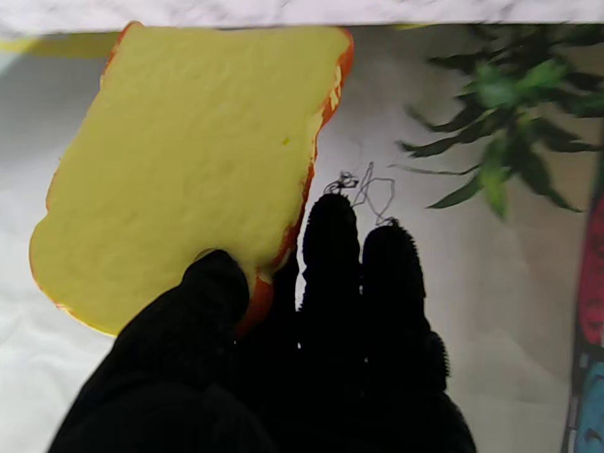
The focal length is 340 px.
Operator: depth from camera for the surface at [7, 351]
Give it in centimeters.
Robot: Looks like 60.1 cm.
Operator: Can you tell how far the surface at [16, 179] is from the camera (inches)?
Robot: It's roughly 23.1 in from the lens.
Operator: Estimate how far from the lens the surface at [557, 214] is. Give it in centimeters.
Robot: Maybe 59.8 cm.
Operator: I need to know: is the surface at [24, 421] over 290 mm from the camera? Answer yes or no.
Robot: yes
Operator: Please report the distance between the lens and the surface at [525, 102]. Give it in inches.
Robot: Roughly 23.1 in from the viewpoint.
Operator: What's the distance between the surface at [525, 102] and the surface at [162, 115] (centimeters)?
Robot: The distance is about 62.8 cm.
